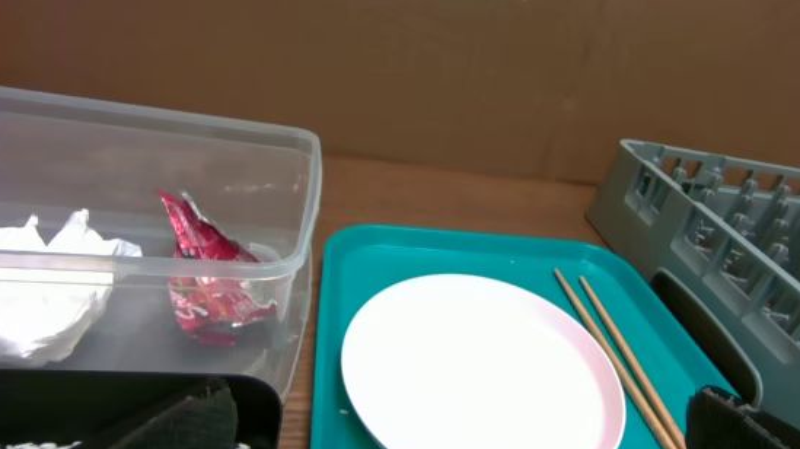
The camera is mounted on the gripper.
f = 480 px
**How far forward along the tool axis does the red sauce packet sit relative to the gripper's fingertips? Spell it out.**
One hundred sixteen millimetres.

**Distance of the teal tray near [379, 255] from the gripper fingertips? Spell it out.**
Three hundred thirty-seven millimetres.

**How far to the left or right of where the gripper is pointing is the red sauce packet? Spell it out.**
One hundred fifteen millimetres left.

